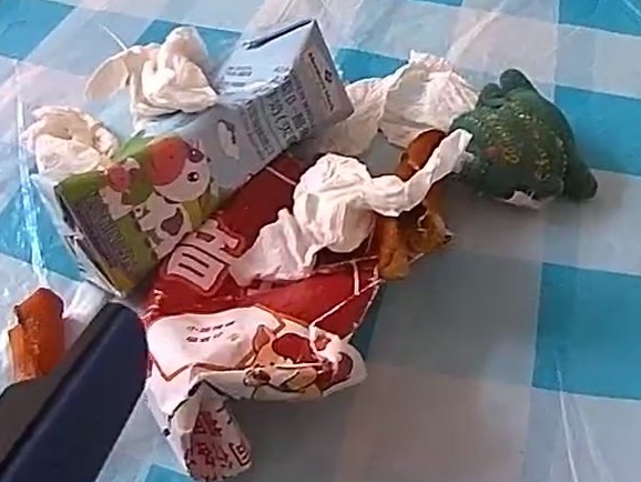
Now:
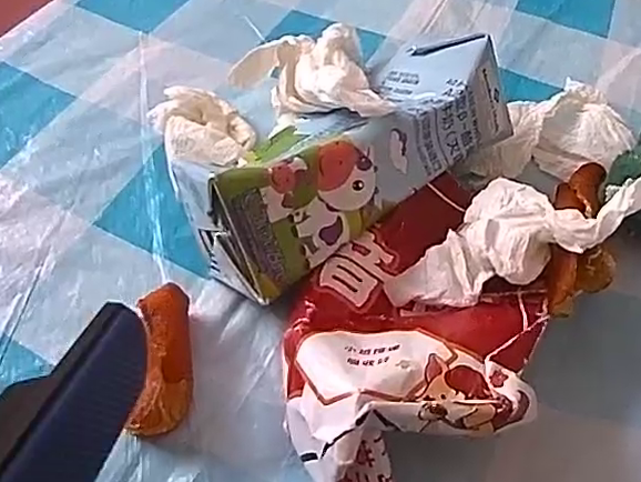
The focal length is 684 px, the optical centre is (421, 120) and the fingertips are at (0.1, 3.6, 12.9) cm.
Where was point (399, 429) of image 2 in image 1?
[234, 397]
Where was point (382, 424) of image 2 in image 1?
[217, 394]
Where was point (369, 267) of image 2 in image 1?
[214, 252]
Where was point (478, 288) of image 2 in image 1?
[310, 260]
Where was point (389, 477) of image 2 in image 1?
[240, 444]
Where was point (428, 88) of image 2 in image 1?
[259, 78]
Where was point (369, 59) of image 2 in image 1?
[214, 57]
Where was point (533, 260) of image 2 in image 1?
[355, 228]
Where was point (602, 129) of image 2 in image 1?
[446, 95]
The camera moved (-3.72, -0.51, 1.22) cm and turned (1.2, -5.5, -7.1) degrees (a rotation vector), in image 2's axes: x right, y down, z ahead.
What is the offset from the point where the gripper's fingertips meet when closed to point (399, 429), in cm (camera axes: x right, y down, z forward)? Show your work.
In image 1: (234, 397)
Lens distortion: too large to triangulate
Depth ≈ 15.5 cm
Right of the camera ≈ -0.5 cm
Down from the camera ≈ 7.5 cm
From the fingertips = (right, down, depth) - fingertips = (-0.5, 7.5, 15.5) - (0.1, 3.6, 12.9) = (-0.6, 3.9, 2.6) cm
Between the fingers? no
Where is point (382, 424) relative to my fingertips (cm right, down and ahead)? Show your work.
In image 1: (217, 394)
Lens distortion: too large to triangulate
Depth ≈ 15.5 cm
Right of the camera ≈ -1.0 cm
Down from the camera ≈ 7.4 cm
From the fingertips = (right, down, depth) - fingertips = (-1.0, 7.4, 15.5) - (0.1, 3.6, 12.9) = (-1.1, 3.8, 2.6) cm
Between the fingers? no
